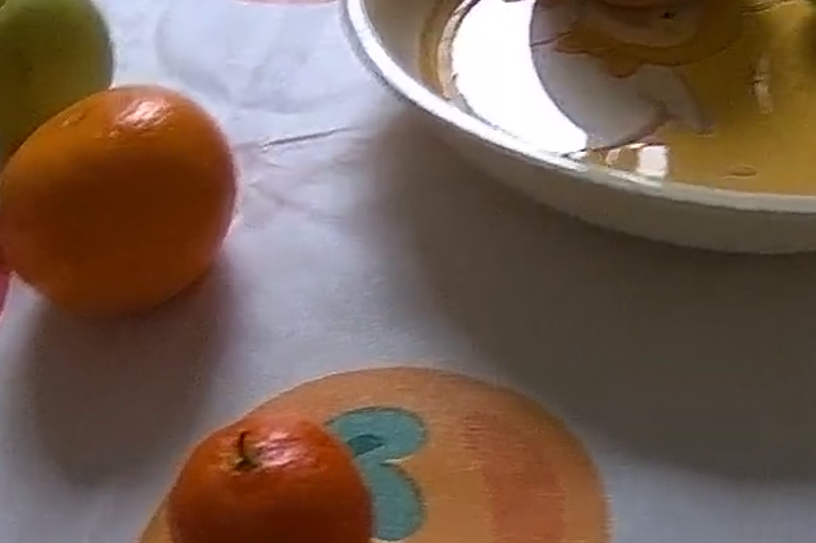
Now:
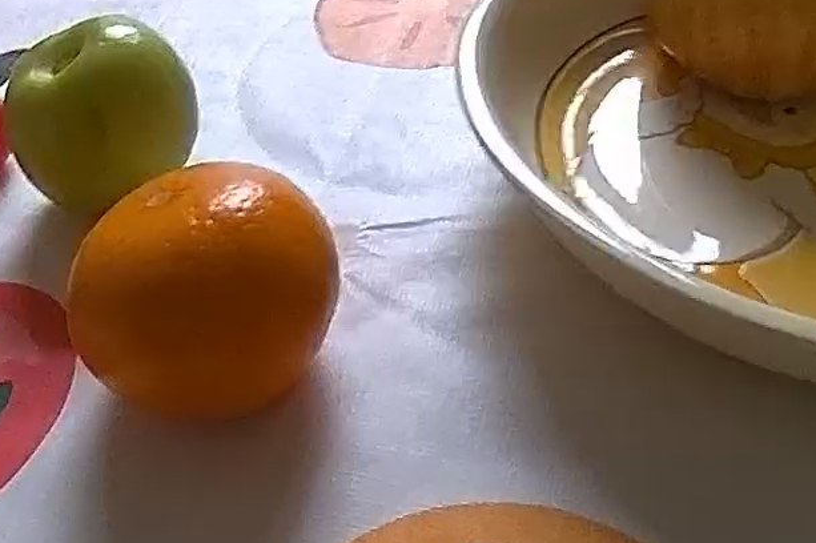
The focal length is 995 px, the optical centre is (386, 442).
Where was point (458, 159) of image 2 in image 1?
[352, 77]
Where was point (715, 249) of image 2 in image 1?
[587, 138]
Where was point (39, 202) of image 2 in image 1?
out of view
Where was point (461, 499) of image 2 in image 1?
[351, 366]
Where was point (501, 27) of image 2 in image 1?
out of view
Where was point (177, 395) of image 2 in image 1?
[94, 290]
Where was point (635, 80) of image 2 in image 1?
out of view
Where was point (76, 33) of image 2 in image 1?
out of view
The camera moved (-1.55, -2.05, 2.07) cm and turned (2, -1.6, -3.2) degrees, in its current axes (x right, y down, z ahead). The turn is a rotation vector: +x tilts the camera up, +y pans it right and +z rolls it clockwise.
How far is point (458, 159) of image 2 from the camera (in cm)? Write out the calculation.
In image 1: (352, 77)
Lens distortion: too large to triangulate
Depth ~ 26.1 cm
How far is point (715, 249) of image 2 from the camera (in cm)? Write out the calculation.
In image 1: (587, 138)
Lens distortion: too large to triangulate
Depth ~ 22.4 cm
